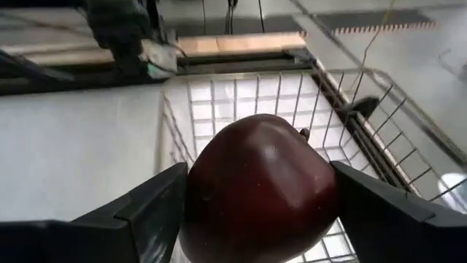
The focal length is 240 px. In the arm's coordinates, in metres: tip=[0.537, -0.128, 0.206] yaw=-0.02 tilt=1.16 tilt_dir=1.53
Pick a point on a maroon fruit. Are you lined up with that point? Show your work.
Maroon fruit: at (259, 185)
Spot straight below the gripper: (259, 172)
Error right in the image ~ -0.004 m
Error up in the image ~ -0.018 m
Image right, in the arm's axes = (cos(yaw), sin(yaw)) = (cos(-0.02), sin(-0.02)) = (1.000, -0.020)
Image up, in the arm's axes = (-sin(yaw), cos(yaw)) = (0.020, 1.000)
Move = error right * image right + error up * image up = -0.004 * (1.000, -0.020) + (-0.018) * (0.020, 1.000) = (-0.004, -0.018) m
Goal = tip + move = (0.537, -0.128) + (-0.004, -0.018) = (0.533, -0.146) m
Distance to move = sqrt((-0.004)**2 + (-0.018)**2) = 0.018 m
Lined up (within 0.02 m)? 0.018 < 0.02, so yes
